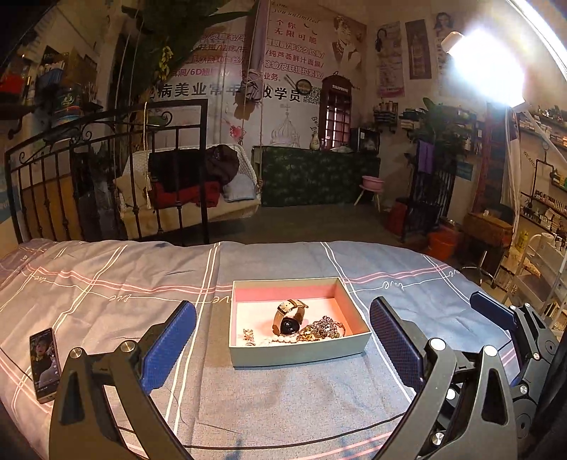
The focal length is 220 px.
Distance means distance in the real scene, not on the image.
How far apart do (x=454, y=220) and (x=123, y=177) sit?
346.3 centimetres

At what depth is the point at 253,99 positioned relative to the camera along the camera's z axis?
2087 millimetres

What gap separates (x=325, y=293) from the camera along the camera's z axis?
1.364ft

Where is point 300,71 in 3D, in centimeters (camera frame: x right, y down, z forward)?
(24.5, -239.5, 243.7)

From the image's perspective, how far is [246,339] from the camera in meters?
0.313

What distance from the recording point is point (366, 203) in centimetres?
310.3

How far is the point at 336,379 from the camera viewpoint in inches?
9.75

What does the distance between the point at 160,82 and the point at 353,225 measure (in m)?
2.592

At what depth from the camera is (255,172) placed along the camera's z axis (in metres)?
2.602

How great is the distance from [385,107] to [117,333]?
12.415 ft

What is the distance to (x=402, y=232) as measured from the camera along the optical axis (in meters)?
1.890

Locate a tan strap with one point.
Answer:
(289, 318)

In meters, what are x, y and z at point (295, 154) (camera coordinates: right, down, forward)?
(0.153, -1.034, 2.533)

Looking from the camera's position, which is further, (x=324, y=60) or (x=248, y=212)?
(x=324, y=60)

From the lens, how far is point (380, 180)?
2.767m

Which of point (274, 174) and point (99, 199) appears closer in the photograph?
point (99, 199)

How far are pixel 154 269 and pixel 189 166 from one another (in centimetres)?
133.2

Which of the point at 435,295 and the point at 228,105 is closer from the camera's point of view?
the point at 435,295
